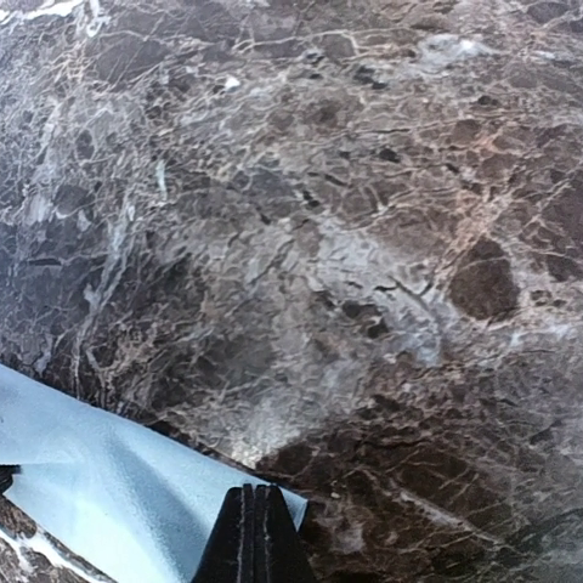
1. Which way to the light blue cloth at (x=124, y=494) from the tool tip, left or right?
I'm going with left.
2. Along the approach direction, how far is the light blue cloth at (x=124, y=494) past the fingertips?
It's 1.3 cm.
